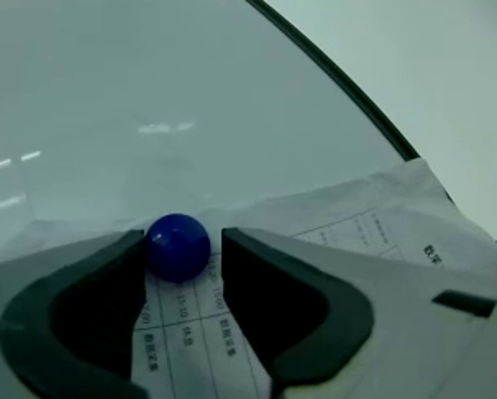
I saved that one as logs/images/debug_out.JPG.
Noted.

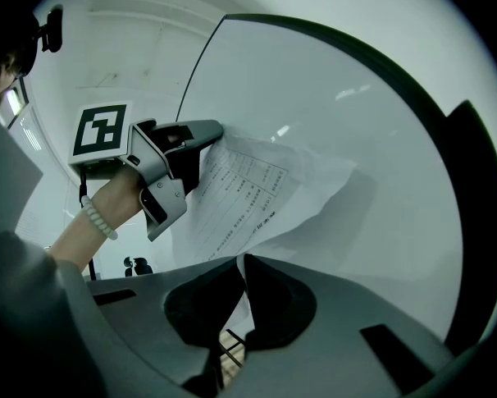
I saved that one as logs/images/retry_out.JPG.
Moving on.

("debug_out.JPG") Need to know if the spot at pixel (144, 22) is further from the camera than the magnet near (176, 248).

yes

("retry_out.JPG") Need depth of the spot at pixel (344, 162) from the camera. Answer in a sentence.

That's 95 millimetres.

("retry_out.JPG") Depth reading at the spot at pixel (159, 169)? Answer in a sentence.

It's roughly 101 millimetres from the lens.

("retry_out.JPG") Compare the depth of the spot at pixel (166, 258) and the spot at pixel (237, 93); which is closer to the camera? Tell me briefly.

Should be the spot at pixel (237, 93).

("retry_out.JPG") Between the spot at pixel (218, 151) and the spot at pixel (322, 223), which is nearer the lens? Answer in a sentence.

The spot at pixel (322, 223) is closest.

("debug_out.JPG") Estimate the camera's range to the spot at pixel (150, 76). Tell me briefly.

139 millimetres or so.

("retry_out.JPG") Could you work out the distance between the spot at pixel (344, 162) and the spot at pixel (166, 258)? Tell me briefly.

Around 3338 millimetres.

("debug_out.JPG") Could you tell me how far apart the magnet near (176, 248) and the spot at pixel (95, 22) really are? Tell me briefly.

About 181 millimetres, straight-line.

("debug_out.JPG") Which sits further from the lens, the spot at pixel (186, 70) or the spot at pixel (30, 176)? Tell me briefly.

Looks like the spot at pixel (186, 70).

